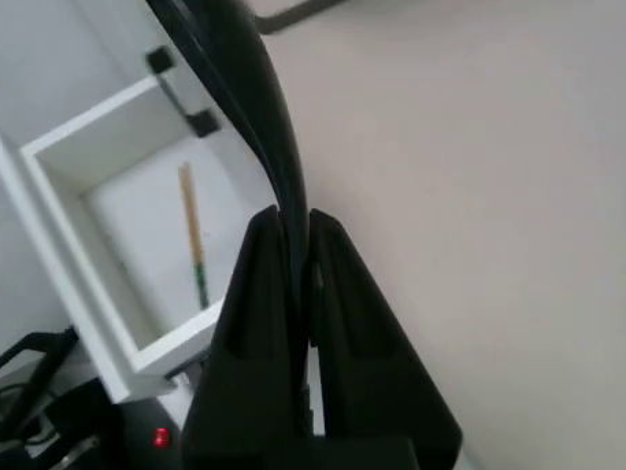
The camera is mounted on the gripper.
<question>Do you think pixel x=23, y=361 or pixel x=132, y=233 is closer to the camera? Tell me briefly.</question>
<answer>Closer: pixel x=132, y=233</answer>
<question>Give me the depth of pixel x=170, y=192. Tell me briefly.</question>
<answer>Depth: 660 mm.</answer>
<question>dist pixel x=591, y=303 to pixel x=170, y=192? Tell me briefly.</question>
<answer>Close to 570 mm.</answer>
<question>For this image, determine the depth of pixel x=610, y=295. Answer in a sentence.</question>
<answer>Its depth is about 221 mm.</answer>
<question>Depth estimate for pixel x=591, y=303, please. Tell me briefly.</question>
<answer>About 219 mm from the camera.</answer>
